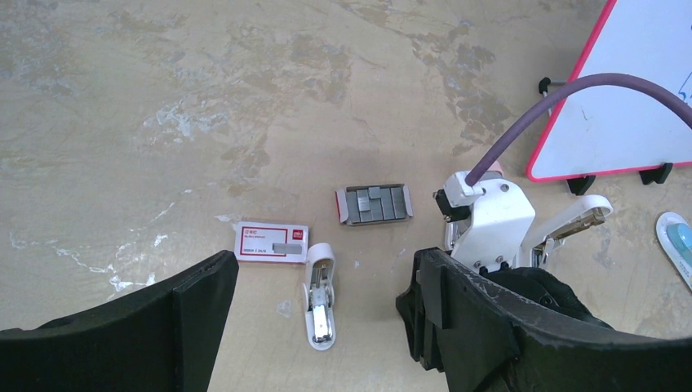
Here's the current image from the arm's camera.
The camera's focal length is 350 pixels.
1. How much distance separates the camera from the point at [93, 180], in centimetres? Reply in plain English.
In camera coordinates, the point at [93, 180] has a depth of 31.9 cm.
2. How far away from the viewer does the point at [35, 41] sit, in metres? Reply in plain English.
The distance from the camera to the point at [35, 41] is 0.331 m.
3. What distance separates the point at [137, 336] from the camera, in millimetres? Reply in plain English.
The camera sees the point at [137, 336] at a depth of 77 mm.
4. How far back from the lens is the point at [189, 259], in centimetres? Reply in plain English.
Along the camera's viewing axis, the point at [189, 259] is 32.7 cm out.
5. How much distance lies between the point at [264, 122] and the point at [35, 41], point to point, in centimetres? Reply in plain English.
The actual distance between the point at [264, 122] and the point at [35, 41] is close to 22.3 cm.
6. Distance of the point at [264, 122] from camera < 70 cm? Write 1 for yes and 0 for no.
1
